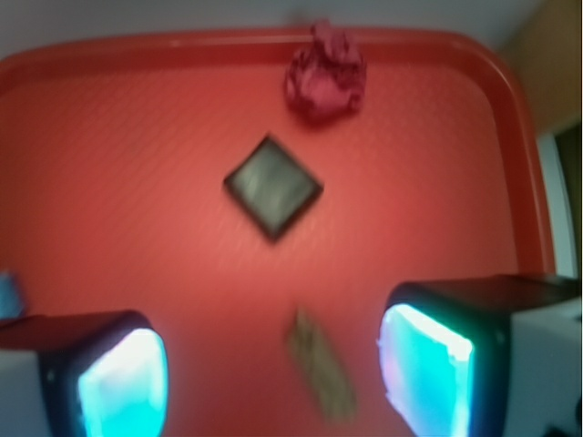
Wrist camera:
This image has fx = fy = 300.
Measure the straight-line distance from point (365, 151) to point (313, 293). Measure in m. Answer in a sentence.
A string stretched from point (365, 151) to point (313, 293) would measure 0.100 m.
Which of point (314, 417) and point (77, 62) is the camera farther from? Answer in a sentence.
Between point (77, 62) and point (314, 417), the one that lies farther from the camera is point (77, 62).
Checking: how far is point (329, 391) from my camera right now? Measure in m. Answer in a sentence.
In camera coordinates, point (329, 391) has a depth of 0.174 m.
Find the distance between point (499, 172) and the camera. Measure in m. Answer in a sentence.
Point (499, 172) sits 0.201 m from the camera.
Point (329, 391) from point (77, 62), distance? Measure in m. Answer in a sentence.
In the real scene, point (329, 391) and point (77, 62) are separated by 0.283 m, point to point.
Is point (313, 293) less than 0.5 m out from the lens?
yes
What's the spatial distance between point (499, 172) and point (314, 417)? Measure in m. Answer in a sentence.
The 3D distance between point (499, 172) and point (314, 417) comes to 0.204 m.
